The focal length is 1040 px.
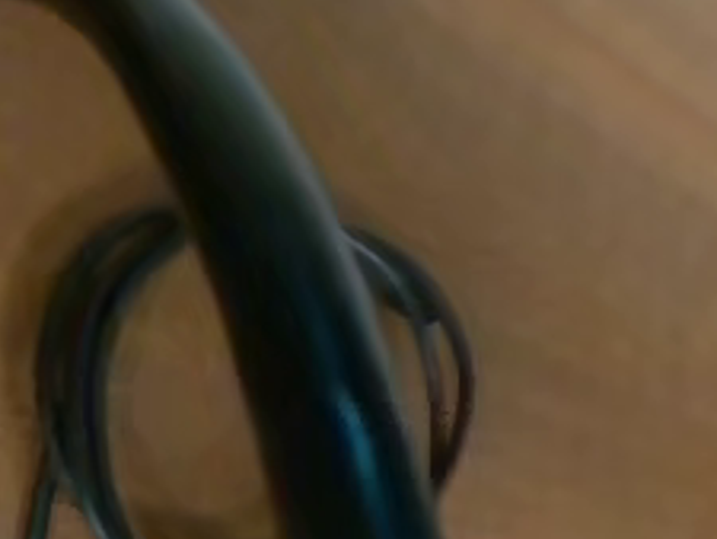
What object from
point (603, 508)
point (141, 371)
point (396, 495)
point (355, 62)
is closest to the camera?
point (396, 495)

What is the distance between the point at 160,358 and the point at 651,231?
0.243 meters

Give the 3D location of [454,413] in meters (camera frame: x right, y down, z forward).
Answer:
(0.037, 0.054, 0.386)

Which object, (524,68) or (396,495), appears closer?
(396,495)

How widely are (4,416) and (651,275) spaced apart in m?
0.285

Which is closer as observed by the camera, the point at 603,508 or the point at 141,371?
the point at 141,371

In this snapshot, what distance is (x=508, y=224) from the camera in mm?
417

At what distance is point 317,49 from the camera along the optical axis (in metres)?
0.378

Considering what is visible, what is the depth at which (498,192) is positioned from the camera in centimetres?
41.6

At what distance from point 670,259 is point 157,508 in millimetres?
268

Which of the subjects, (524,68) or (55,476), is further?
(524,68)

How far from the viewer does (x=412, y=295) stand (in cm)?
38.3

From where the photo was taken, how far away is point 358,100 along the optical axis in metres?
0.384

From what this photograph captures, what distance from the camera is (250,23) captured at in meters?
0.364

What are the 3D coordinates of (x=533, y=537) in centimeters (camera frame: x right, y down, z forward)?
(7.0, 10.6, 40.0)

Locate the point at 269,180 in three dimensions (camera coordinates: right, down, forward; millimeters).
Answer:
(-5, -5, 64)

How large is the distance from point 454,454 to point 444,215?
91 millimetres

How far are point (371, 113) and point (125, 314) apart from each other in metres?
0.121

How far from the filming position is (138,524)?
0.314 m

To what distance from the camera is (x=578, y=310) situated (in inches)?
17.03

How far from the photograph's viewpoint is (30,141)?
0.316 metres

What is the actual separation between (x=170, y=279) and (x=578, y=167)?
0.643 feet

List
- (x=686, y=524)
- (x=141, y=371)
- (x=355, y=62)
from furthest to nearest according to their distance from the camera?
(x=686, y=524)
(x=355, y=62)
(x=141, y=371)
